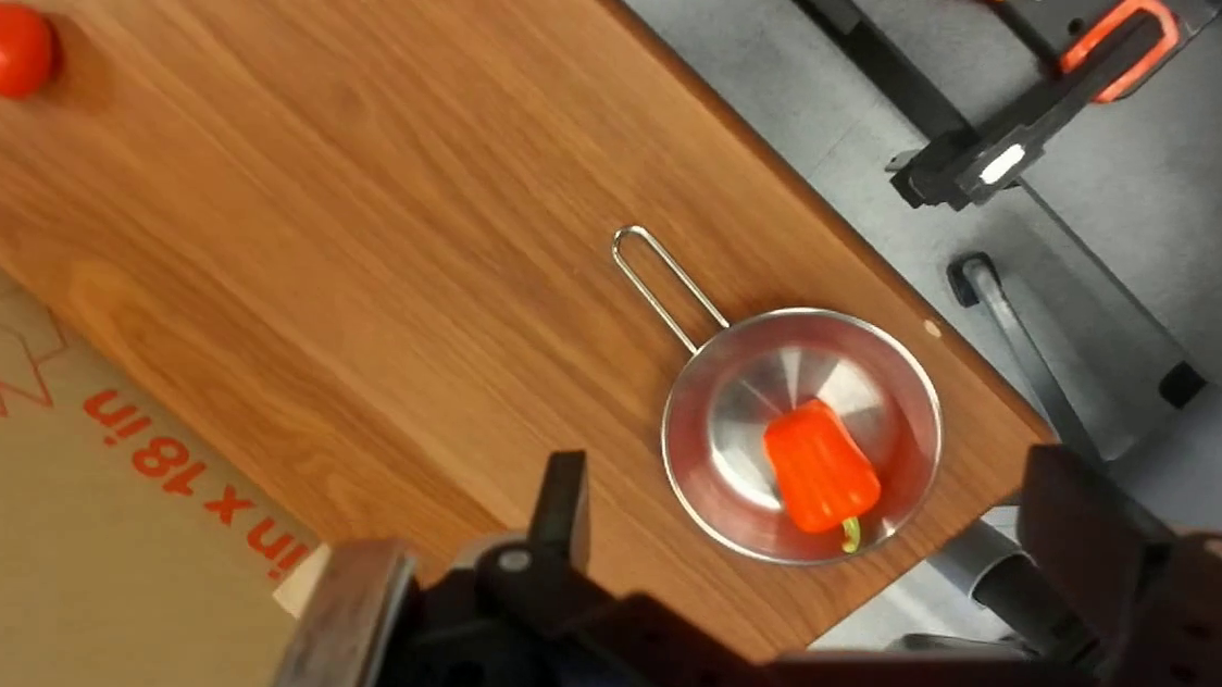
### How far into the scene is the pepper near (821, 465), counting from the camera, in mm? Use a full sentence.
Looking through the camera, the pepper near (821, 465) is about 387 mm away.

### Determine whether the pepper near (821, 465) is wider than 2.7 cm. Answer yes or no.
yes

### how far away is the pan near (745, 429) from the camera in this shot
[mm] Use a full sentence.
Looking through the camera, the pan near (745, 429) is about 423 mm away.

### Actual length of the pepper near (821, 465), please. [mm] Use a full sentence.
Measured along its longest side, the pepper near (821, 465) is about 74 mm.

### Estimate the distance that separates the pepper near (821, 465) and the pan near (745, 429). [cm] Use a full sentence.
The pepper near (821, 465) and the pan near (745, 429) are 5.2 cm apart.

